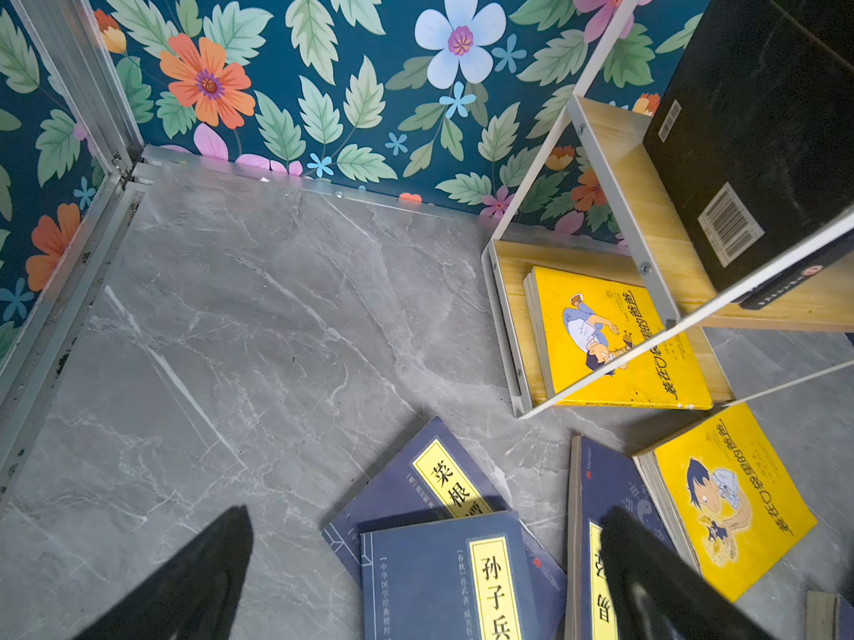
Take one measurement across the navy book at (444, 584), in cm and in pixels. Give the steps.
Physical size ≈ 12.9 cm
Opposite edges: (363, 596), (529, 573)
Apparent size = √((529 − 363)² + (596 − 573)²) = 168 px
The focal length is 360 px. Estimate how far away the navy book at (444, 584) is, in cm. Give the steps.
Distance from the camera = focal length × physical size / apparent size = 360 × 12.9 / 168 = 27.6 cm
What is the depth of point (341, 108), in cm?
40.6
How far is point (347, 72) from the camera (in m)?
0.38
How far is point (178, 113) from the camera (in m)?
0.41
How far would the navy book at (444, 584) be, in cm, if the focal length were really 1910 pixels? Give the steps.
Distance from the camera = focal length × physical size / apparent size = 1910 × 12.9 / 168 = 146.7 cm
